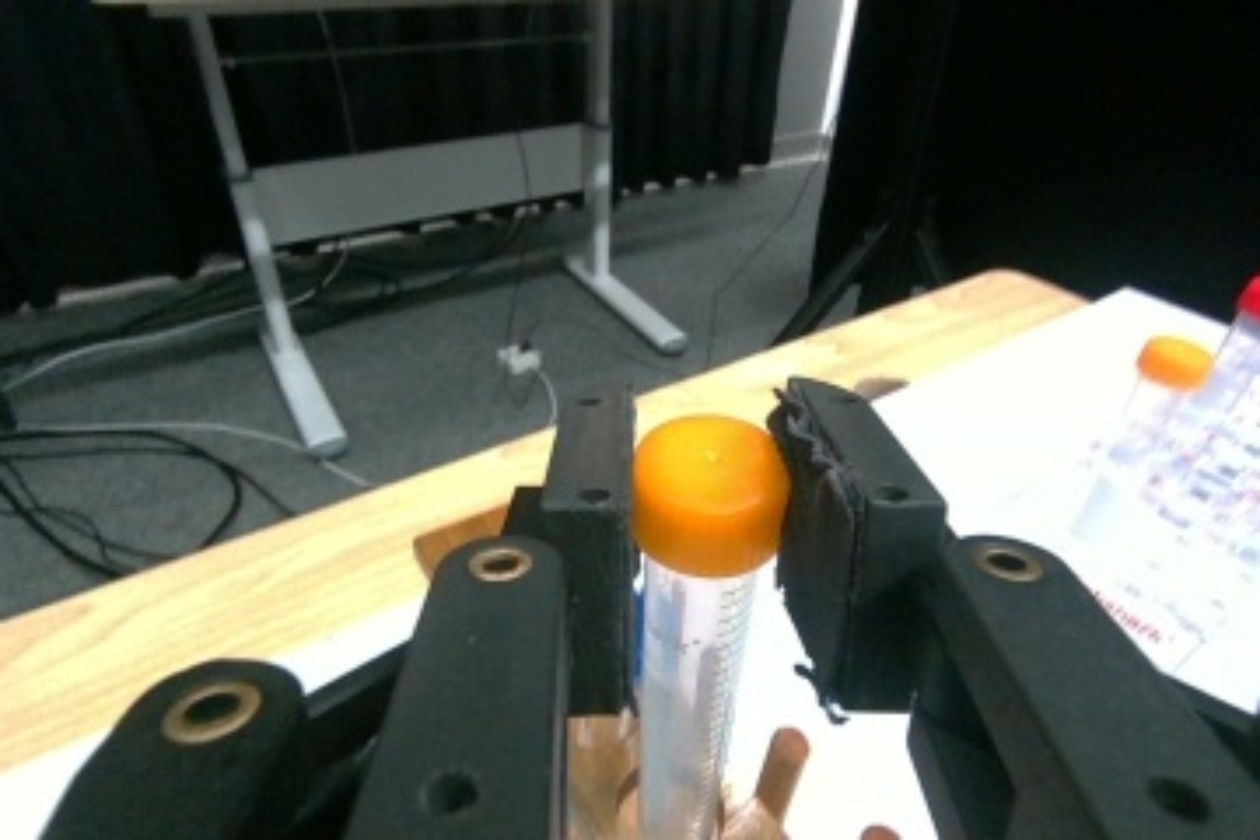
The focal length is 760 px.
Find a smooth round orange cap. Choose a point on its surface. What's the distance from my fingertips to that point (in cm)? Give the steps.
Where the fingertips would meet: at (702, 471), depth: about 11.4 cm
Smooth round orange cap: at (712, 484), depth: about 8.6 cm
Ahead = object depth - fingertip depth = 8.6 - 11.4 = -2.8 cm
Right of the fingertips: about -0.1 cm
Down from the fingertips: about 0.0 cm
Total distance = sqrt(ahead^2 + right^2 + down^2) = sqrt((-2.8)^2 + (-0.1)^2 + 0.0^2) = 2.8 cm
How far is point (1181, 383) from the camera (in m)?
0.255
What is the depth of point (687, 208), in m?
2.385
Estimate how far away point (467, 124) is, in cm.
192.5
